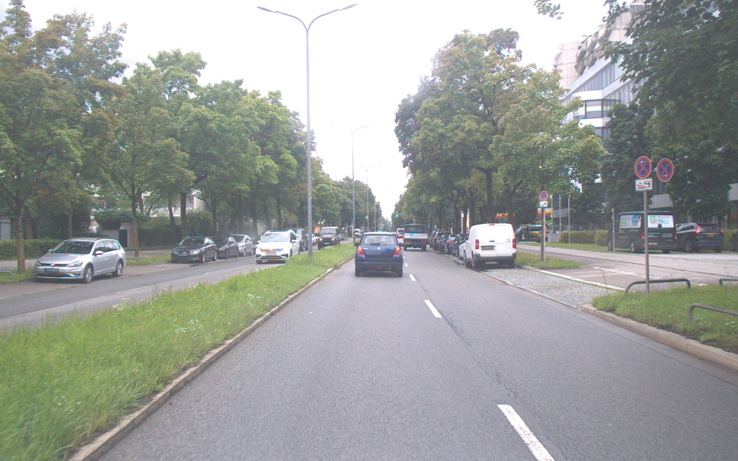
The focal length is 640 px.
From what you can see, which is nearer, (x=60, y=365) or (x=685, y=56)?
(x=60, y=365)

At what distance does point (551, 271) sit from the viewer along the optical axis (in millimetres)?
25259

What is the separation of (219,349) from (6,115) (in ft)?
59.3

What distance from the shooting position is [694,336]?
8.88m

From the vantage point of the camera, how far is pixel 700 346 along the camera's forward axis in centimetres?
834

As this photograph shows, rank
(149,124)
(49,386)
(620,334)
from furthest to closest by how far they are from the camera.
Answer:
(149,124)
(620,334)
(49,386)

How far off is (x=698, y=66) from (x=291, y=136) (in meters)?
53.1

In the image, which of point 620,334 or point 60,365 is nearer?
point 60,365

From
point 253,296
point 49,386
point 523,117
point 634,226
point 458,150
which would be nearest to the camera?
point 49,386

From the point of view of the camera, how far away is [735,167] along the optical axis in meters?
39.7

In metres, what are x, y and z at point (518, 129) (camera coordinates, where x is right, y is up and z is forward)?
(6.73, 4.32, 28.74)

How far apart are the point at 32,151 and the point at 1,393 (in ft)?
82.9

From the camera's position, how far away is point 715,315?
10.1 m

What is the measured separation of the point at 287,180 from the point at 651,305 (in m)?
63.8

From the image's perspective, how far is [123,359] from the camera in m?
5.83

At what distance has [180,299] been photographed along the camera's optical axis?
37.6 ft

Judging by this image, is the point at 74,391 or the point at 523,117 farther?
the point at 523,117

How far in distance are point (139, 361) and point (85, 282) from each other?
18503 millimetres

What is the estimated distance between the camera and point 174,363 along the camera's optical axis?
6299mm

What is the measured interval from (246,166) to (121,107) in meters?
14.8

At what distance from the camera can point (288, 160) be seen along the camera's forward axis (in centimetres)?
5772

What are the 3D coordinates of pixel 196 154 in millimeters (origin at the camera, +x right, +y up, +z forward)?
(-10817, 4547, 40463)

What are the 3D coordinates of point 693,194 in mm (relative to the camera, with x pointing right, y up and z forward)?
(20819, 2201, 40911)
